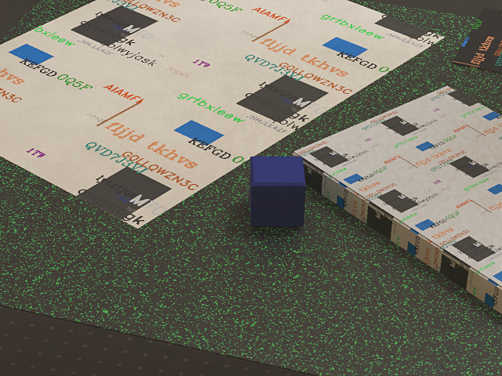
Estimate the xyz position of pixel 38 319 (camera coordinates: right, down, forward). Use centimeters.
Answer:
(-26.8, 16.7, 185.9)

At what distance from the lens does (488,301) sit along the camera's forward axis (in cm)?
74.2

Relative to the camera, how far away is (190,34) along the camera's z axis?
979 millimetres

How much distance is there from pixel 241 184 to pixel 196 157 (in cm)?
3.8

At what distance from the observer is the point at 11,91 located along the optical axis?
91.0 centimetres

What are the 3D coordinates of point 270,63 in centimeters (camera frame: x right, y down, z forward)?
(1.2, -8.0, 94.7)

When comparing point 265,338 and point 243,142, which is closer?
point 265,338

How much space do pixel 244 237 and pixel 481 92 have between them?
220mm

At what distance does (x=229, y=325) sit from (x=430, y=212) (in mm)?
133

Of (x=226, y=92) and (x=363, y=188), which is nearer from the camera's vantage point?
(x=363, y=188)

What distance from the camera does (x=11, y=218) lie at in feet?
2.613

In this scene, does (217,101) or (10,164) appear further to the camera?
(217,101)

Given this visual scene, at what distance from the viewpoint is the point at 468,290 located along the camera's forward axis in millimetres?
751

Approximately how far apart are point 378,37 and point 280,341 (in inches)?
12.82

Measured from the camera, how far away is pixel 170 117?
888 mm

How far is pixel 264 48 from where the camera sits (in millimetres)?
964

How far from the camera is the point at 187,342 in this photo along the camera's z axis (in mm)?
713
